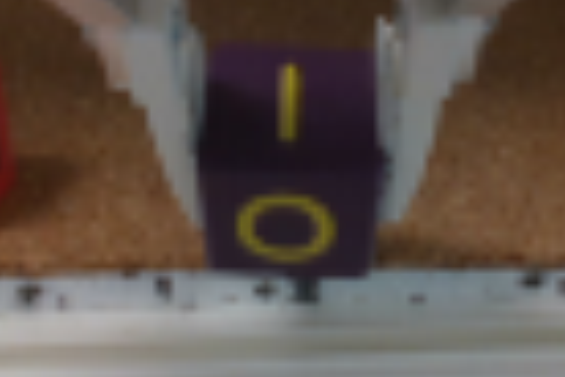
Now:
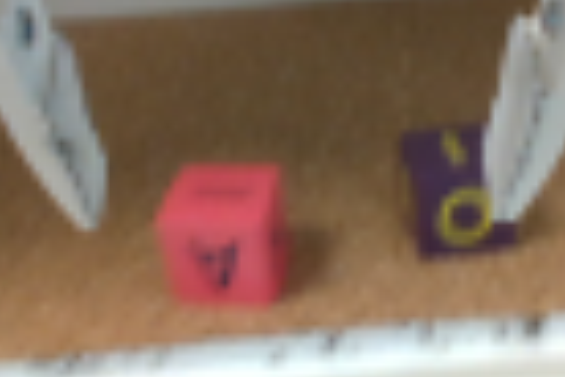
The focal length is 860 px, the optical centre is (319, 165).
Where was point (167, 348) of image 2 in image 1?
out of view
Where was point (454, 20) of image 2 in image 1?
out of view
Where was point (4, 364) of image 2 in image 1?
out of view
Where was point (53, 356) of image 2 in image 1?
out of view
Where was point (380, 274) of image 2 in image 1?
[121, 215]
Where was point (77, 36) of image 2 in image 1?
out of view
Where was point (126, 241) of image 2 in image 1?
out of view
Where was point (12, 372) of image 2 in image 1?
out of view
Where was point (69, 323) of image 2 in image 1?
out of view
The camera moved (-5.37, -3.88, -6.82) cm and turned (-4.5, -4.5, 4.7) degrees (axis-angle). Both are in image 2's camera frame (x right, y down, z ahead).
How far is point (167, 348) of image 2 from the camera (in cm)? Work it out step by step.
In image 1: out of view, so can't triangulate
Depth by eye ≈ 27.3 cm
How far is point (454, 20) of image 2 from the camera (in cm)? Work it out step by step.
In image 1: out of view, so can't triangulate
Depth by eye ≈ 47.9 cm
